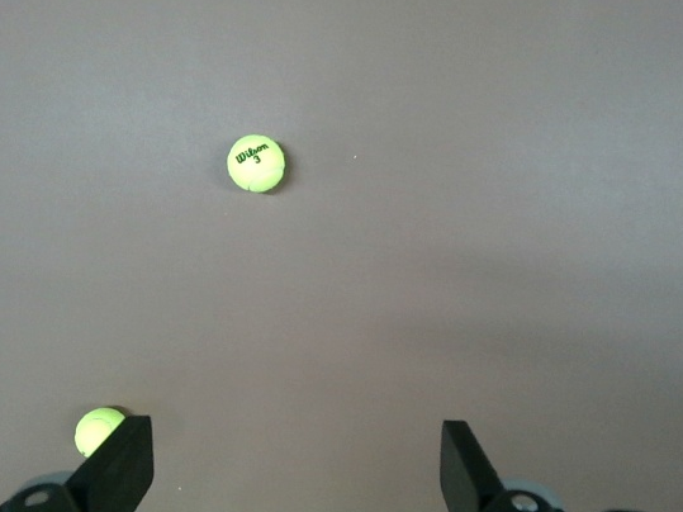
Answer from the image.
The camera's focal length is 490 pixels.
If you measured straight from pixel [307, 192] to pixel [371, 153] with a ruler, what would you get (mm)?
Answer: 97 mm
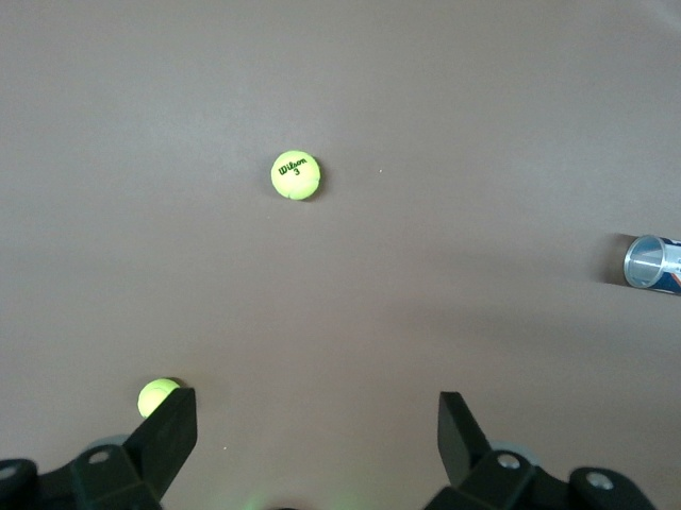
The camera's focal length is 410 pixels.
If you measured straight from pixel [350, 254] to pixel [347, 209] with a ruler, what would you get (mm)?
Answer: 69 mm
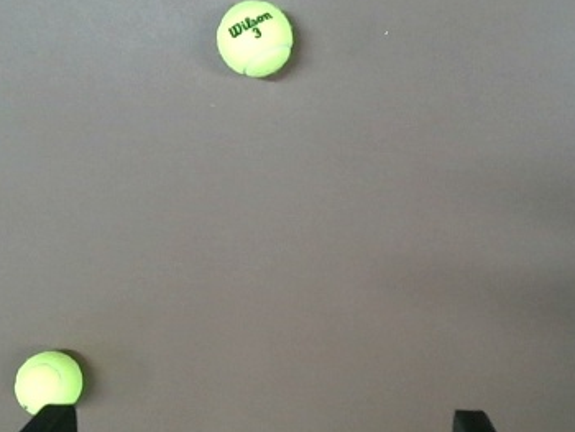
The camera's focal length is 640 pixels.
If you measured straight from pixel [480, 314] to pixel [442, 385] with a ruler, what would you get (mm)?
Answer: 88 mm
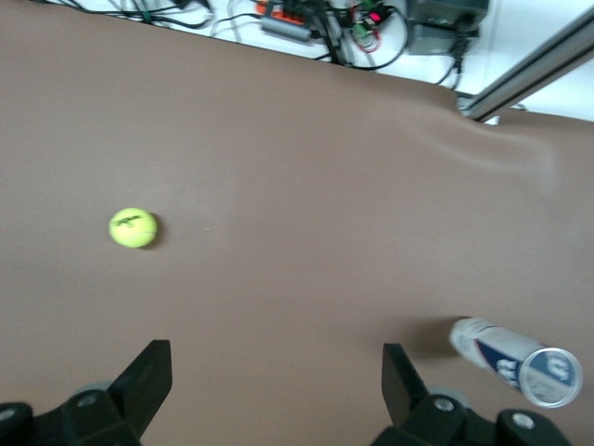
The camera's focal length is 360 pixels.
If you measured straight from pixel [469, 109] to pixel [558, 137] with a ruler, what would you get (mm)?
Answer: 190 mm
